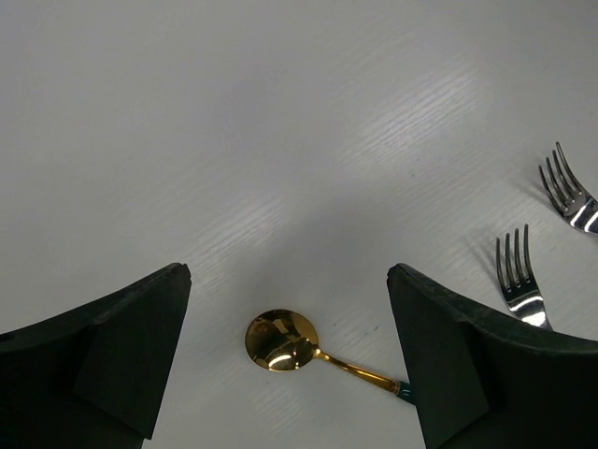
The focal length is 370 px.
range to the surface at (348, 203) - 23.6 cm
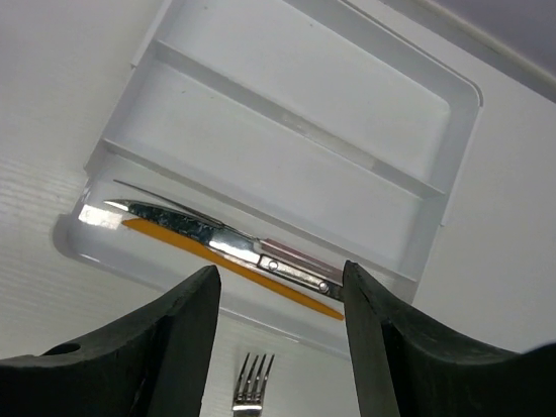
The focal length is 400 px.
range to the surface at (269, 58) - 33.1 cm
